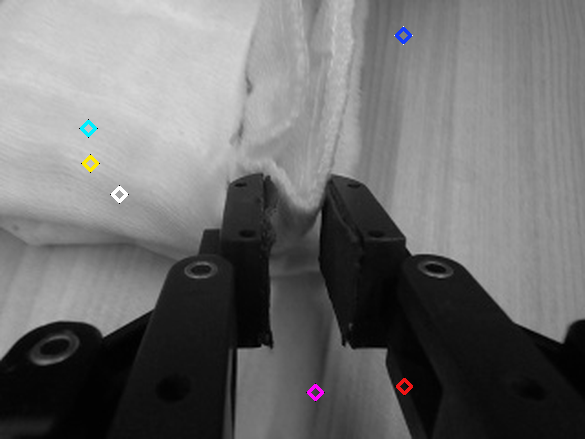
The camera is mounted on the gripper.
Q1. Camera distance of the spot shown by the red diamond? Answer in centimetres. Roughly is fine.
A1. 7 centimetres

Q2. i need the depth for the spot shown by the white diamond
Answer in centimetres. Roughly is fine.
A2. 11 centimetres

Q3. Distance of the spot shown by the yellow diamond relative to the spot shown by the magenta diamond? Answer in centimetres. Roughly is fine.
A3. 9 centimetres

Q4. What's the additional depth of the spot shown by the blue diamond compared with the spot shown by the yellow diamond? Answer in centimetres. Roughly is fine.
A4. 5 centimetres

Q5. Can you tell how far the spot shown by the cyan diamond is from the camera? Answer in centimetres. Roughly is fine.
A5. 11 centimetres

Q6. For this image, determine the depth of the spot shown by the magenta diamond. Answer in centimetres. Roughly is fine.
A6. 11 centimetres

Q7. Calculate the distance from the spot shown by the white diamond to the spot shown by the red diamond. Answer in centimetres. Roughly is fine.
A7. 9 centimetres

